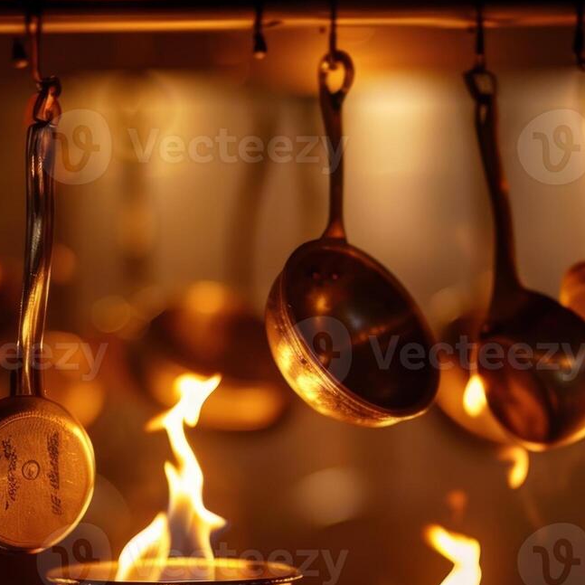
What's the range from the camera to the copper skillet at 24,427?
Answer:
Maybe 1.25m.
